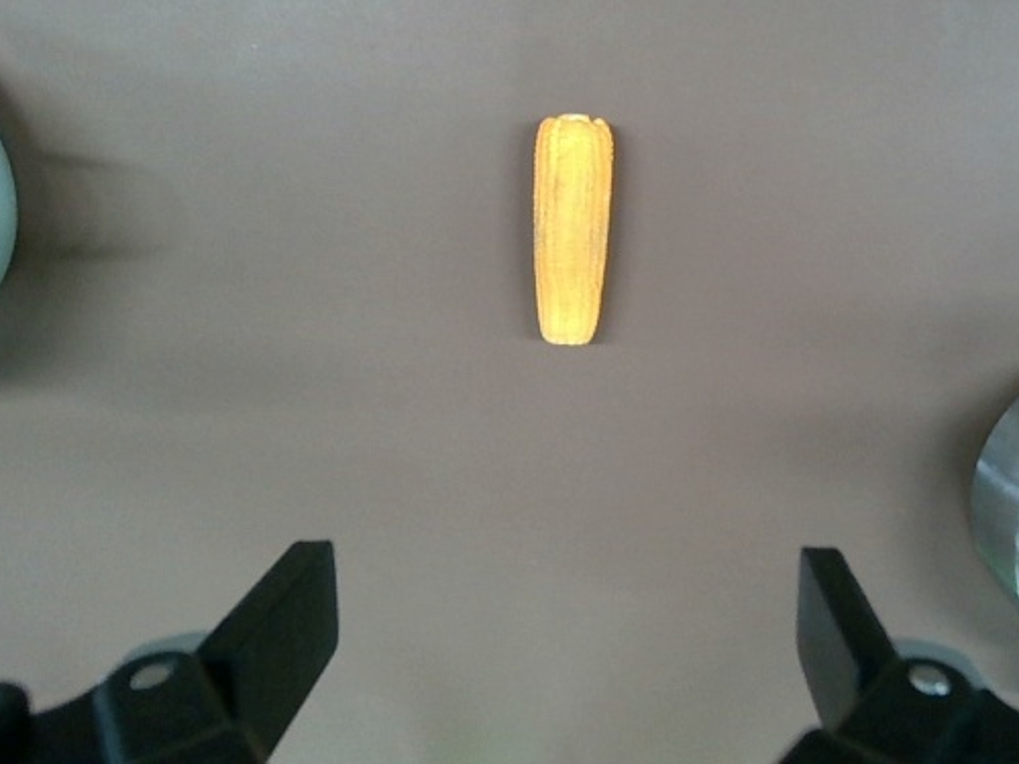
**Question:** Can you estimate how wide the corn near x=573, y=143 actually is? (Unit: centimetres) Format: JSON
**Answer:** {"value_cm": 4.8}

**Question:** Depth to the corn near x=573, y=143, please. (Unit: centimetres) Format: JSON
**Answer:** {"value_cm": 50.3}

